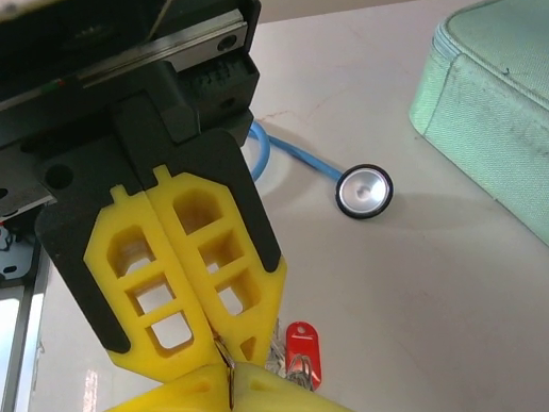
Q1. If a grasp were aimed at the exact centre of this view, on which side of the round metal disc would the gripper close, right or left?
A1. left

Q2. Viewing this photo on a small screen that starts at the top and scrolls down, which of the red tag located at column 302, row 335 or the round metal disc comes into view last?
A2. the red tag

